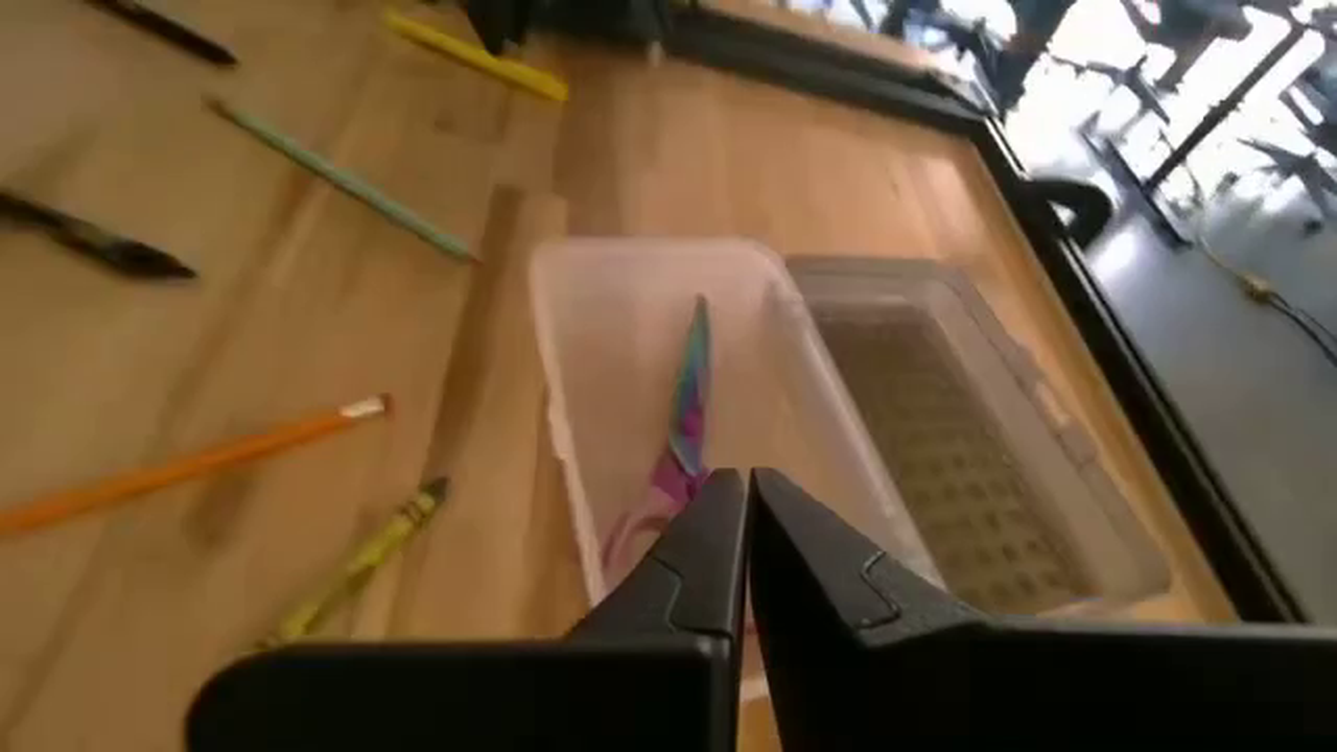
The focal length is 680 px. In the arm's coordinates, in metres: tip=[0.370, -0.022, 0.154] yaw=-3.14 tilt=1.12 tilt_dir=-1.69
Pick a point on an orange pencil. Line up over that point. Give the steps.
Orange pencil: pixel (109, 491)
Spot straight below the gripper: below the image
Offset right in the image ≈ -0.175 m
Offset up in the image ≈ 0.067 m
Image right, in the arm's axes = (cos(yaw), sin(yaw)) = (cos(-3.14), sin(-3.14)) = (-1.000, -0.002)
Image up, in the arm's axes = (-sin(yaw), cos(yaw)) = (0.002, -1.000)
Move = offset right × image right + offset up × image up = -0.175 × (-1.000, -0.002) + 0.067 × (0.002, -1.000) = (0.175, -0.067) m
Target = tip + move = (0.370, -0.022) + (0.175, -0.067) = (0.545, -0.089) m
Length of the move = √(0.175² + (-0.067)²) = 0.187 m
Lined up before the move (within 0.02 m)? 0.187 ≥ 0.02, so no
